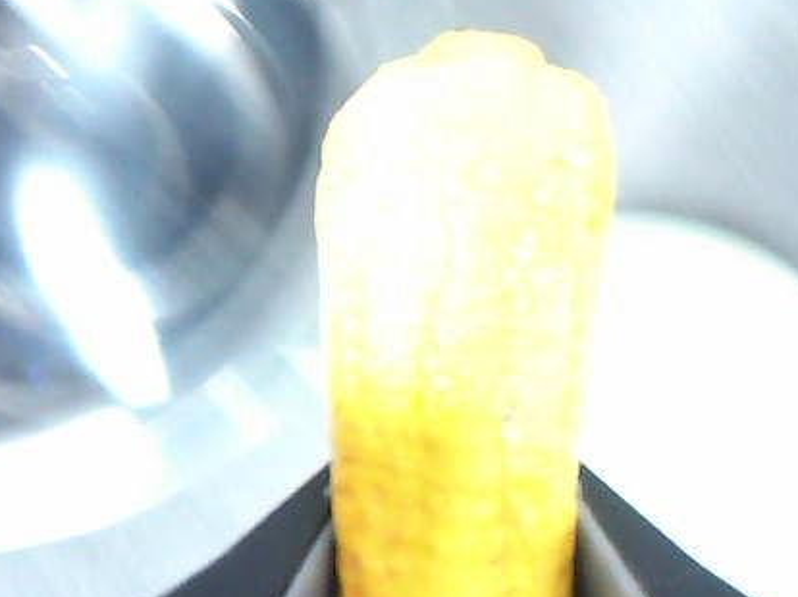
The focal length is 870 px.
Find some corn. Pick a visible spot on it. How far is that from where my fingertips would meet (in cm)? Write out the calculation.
Where the fingertips would meet: at (454, 478), depth ≈ 13.4 cm
Corn: at (459, 411), depth ≈ 9.6 cm
Ahead = object depth - fingertip depth = 9.6 - 13.4 = -3.8 cm
Right of the fingertips ≈ 0.1 cm
Down from the fingertips ≈ -1.5 cm
Straight-line distance = √(ahead² + right² + down²) = √((-3.8)² + 0.1² + (-1.5)²) = 4.1 cm
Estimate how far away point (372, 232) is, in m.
0.097
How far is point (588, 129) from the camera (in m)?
0.101
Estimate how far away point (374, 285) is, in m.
0.096
